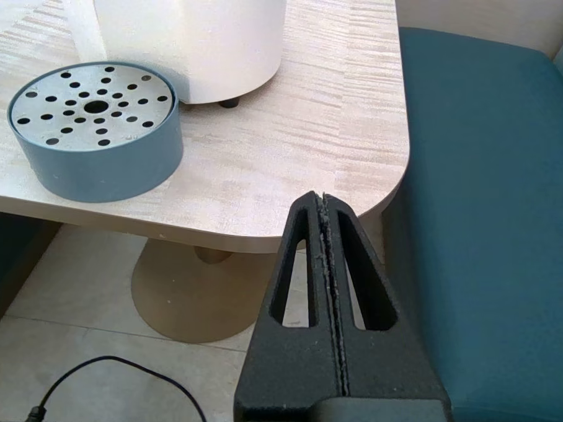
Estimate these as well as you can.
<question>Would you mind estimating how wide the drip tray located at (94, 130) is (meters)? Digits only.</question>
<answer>0.107</answer>
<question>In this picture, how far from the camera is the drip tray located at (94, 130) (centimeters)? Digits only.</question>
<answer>27.6</answer>
